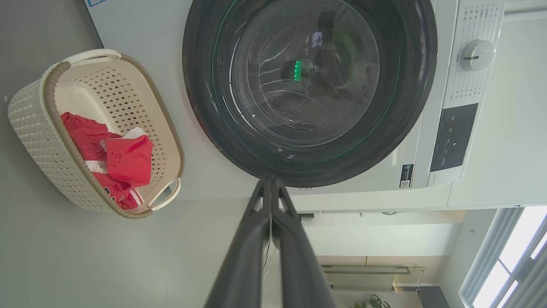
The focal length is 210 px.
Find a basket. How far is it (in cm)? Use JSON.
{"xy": [97, 86], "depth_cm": 38.1}
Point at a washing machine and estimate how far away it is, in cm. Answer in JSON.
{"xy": [322, 91], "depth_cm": 46.0}
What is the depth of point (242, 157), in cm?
46.9
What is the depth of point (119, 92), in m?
0.396
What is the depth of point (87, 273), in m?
0.407
